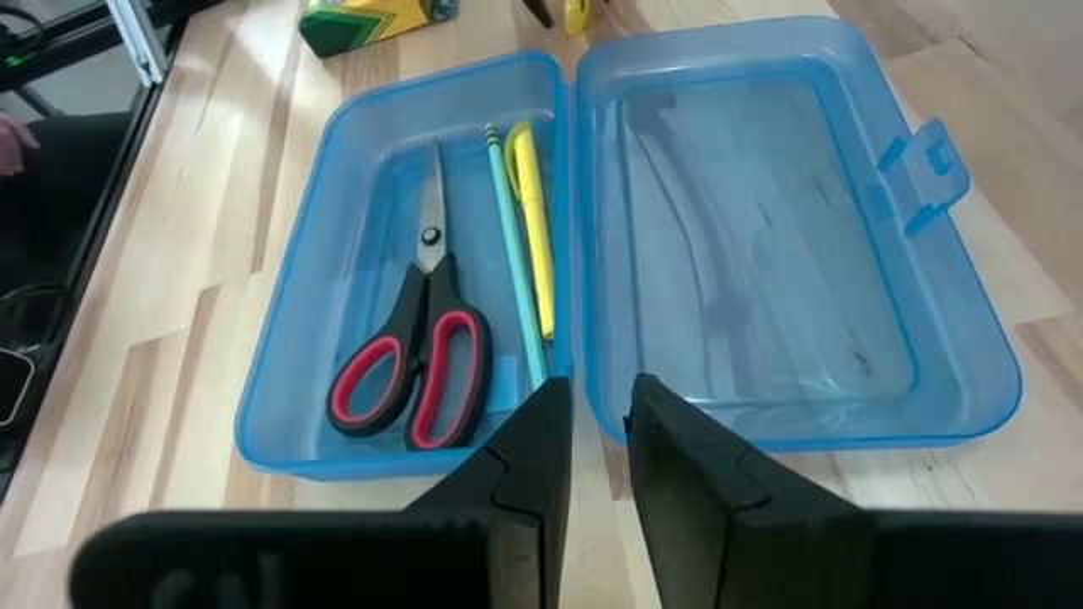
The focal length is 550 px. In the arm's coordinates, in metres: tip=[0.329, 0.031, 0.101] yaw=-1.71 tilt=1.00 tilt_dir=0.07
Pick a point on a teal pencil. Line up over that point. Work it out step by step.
Teal pencil: at (515, 254)
Going straight down, the gripper lands at: (671, 527)
Gap right in the image ≈ -0.057 m
Gap up in the image ≈ 0.125 m
Image right, in the arm's axes = (cos(yaw), sin(yaw)) = (cos(-1.71), sin(-1.71)) = (-0.139, -0.990)
Image up, in the arm's axes = (-sin(yaw), cos(yaw)) = (0.990, -0.139)
Move = gap right × image right + gap up × image up = -0.057 × (-0.139, -0.990) + 0.125 × (0.990, -0.139) = (0.132, 0.039) m
Goal = tip + move = (0.329, 0.031) + (0.132, 0.039) = (0.461, 0.070) m
Distance to move = √(0.132² + 0.039²) = 0.138 m
Lined up already (within 0.02 m)? 0.138 ≥ 0.02, so no
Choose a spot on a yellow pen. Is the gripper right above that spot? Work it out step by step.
Yellow pen: at (533, 220)
Going straight down, the gripper lands at: (671, 527)
Gap right in the image ≈ -0.047 m
Gap up in the image ≈ 0.142 m
Image right, in the arm's axes = (cos(yaw), sin(yaw)) = (cos(-1.71), sin(-1.71)) = (-0.139, -0.990)
Image up, in the arm's axes = (-sin(yaw), cos(yaw)) = (0.990, -0.139)
Move = gap right × image right + gap up × image up = -0.047 × (-0.139, -0.990) + 0.142 × (0.990, -0.139) = (0.147, 0.027) m
Goal = tip + move = (0.329, 0.031) + (0.147, 0.027) = (0.476, 0.058) m
Distance to move = √(0.147² + 0.027²) = 0.149 m
Lined up (within 0.02 m)? 0.149 ≥ 0.02, so no
